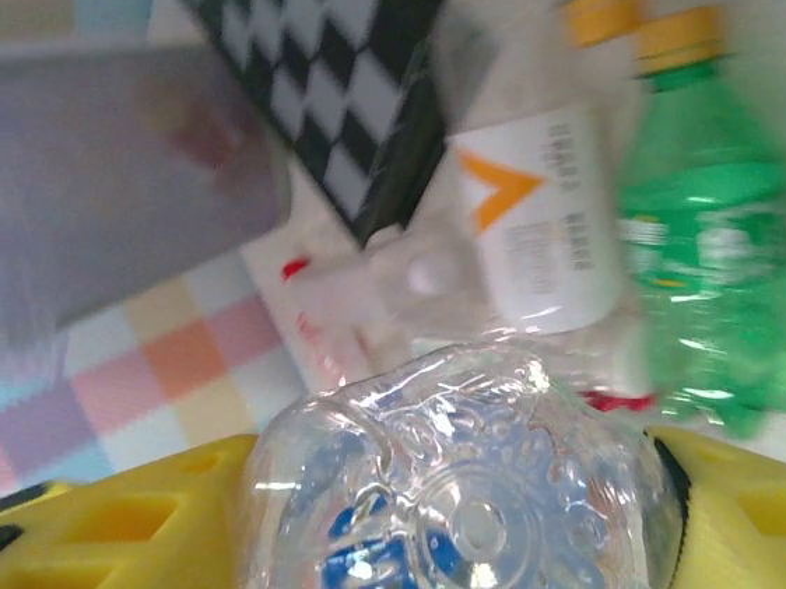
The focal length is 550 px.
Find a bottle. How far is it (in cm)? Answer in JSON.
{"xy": [706, 175], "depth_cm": 18.4}
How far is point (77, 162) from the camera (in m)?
0.419
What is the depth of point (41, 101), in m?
0.419
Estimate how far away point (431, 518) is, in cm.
8.3
